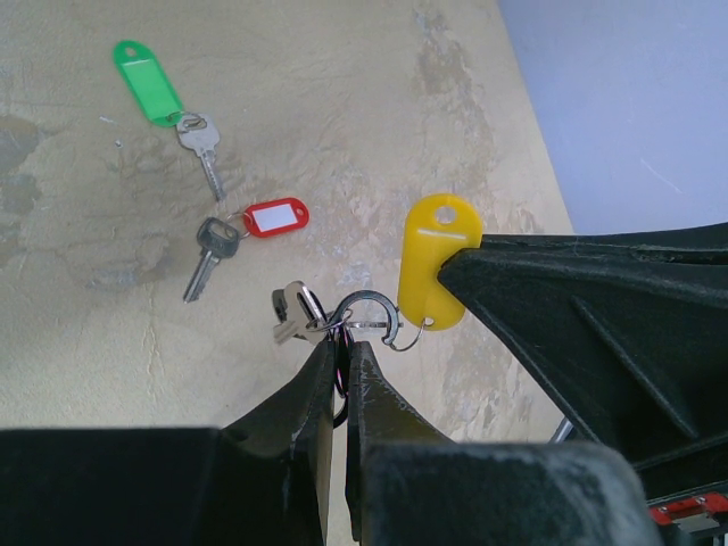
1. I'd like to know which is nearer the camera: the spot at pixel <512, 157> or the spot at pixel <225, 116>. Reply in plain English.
That would be the spot at pixel <225, 116>.
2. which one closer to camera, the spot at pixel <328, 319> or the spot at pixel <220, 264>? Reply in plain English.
The spot at pixel <328, 319>, I think.
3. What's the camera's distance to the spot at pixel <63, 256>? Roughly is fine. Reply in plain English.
Somewhere near 21 centimetres.
